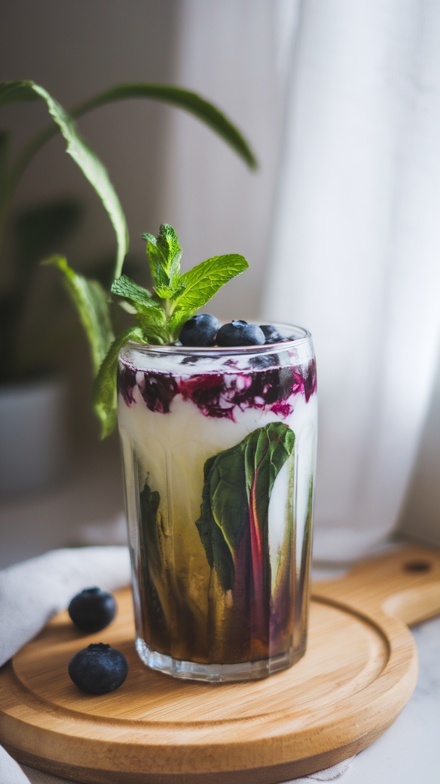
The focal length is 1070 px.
Depth-wise, of the blueberry at (98,668) and the spot at (367,343), the nearer is the blueberry at (98,668).
The range from the camera to the layered smoothie drink is 33 cm.
The spot at (344,673) has a depth from the camera of 35 cm.
